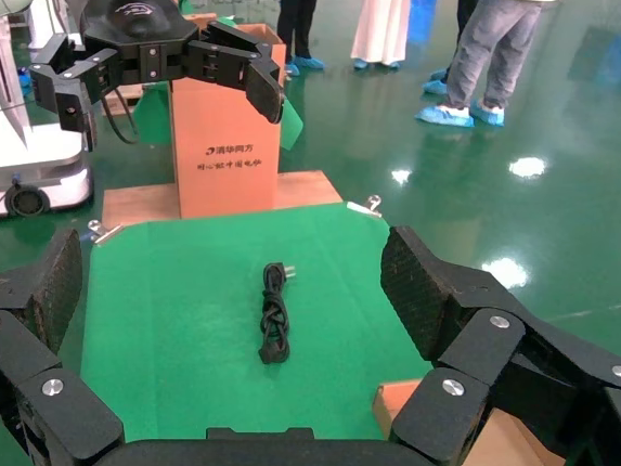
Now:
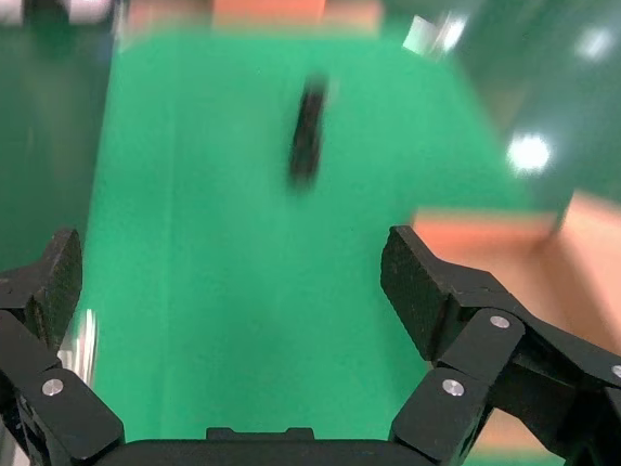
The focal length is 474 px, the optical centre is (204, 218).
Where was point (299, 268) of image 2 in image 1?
hidden
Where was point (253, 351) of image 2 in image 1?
out of view
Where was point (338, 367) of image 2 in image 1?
out of view
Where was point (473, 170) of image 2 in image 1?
hidden
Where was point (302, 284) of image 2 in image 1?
out of view
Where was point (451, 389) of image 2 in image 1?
on the gripper
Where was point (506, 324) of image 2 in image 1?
on the gripper
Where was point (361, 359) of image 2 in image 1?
out of view
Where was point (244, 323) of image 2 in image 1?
out of view
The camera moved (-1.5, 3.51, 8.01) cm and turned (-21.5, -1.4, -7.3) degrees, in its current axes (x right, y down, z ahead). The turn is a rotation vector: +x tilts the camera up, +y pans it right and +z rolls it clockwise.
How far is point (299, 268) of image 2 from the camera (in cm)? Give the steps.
Match in image 1: hidden, so can't triangulate
Depth ≈ 53.5 cm
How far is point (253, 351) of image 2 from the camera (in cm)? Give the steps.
Match in image 1: out of view, so can't triangulate
Depth ≈ 47.9 cm
